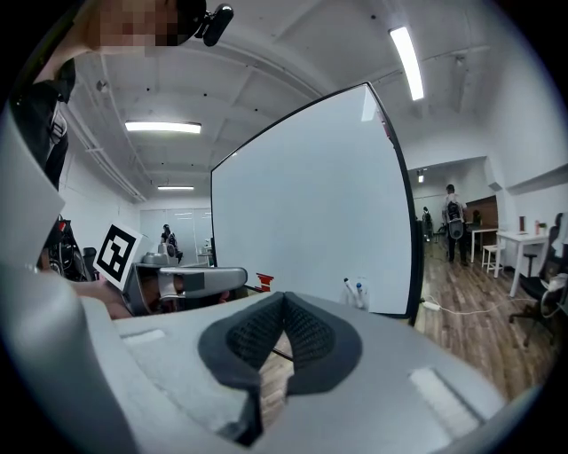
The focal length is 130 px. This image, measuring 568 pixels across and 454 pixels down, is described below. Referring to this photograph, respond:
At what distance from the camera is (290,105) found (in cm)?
227.0

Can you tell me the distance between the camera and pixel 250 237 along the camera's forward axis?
2.406ft

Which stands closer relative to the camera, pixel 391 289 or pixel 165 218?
pixel 391 289

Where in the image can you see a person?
(453, 222)

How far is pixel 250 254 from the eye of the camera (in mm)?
738

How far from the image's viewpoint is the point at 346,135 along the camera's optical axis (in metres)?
0.416

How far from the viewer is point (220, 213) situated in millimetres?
931

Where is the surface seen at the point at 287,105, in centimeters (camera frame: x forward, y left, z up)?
(226.4, -3.5, 254.4)

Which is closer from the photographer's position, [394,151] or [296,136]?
[394,151]

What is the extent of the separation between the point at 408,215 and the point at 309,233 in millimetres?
351

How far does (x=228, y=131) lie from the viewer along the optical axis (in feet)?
9.106

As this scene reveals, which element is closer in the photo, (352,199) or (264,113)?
(352,199)

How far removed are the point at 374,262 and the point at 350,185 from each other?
0.270m

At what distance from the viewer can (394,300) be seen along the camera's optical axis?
33.9 cm

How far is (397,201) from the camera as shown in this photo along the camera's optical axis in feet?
1.117

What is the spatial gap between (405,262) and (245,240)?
2.454ft

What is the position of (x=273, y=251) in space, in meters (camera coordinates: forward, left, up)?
(0.636, 0.056, -0.126)

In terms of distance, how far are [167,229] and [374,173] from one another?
4.657 metres
